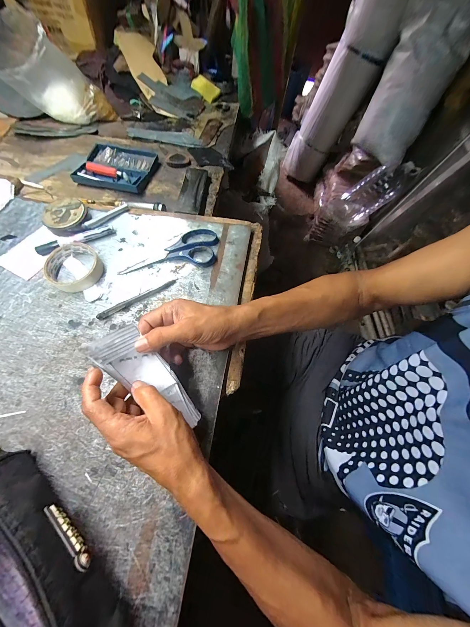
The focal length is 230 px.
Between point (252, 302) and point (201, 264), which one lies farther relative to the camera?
point (201, 264)

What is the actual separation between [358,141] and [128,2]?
1.350 m

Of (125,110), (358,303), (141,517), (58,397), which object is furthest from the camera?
(125,110)

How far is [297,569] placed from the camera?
226 millimetres

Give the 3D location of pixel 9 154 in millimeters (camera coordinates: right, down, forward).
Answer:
(-544, -383, 557)

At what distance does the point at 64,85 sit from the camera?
572 millimetres

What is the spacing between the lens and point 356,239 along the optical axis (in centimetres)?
130.5

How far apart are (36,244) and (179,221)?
26.0cm

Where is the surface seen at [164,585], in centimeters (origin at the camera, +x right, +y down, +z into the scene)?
(-7.3, 28.3, 24.0)

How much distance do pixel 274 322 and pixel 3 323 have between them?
0.415m

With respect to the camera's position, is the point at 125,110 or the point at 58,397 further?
the point at 125,110

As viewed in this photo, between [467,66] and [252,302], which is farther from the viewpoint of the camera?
[467,66]

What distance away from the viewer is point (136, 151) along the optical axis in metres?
0.558

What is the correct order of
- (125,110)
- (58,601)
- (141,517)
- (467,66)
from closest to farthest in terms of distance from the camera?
(58,601)
(141,517)
(125,110)
(467,66)

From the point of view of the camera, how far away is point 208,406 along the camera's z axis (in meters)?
0.313

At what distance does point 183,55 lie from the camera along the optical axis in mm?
747

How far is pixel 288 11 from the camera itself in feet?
2.307

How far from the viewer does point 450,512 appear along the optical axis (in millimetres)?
202

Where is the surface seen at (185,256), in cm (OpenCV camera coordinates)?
(-8.6, -9.8, 39.9)

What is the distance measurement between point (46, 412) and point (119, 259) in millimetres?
254

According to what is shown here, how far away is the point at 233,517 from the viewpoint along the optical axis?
0.218 m

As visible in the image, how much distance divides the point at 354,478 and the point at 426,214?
1.613m

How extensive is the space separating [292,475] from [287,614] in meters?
0.274
